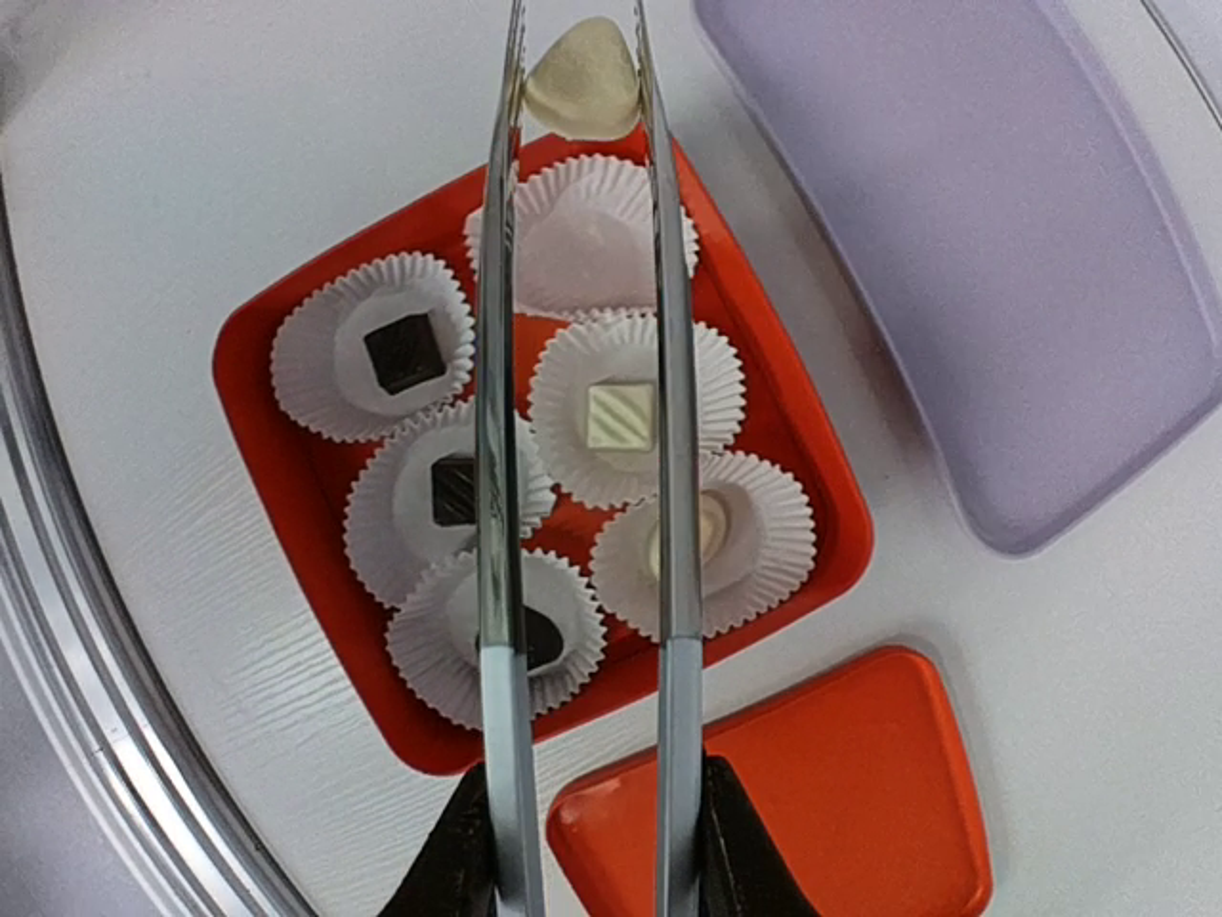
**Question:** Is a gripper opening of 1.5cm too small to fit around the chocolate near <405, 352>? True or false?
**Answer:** true

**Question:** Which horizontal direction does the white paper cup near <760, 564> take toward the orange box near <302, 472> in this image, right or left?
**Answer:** left

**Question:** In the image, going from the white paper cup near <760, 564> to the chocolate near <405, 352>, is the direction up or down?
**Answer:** up

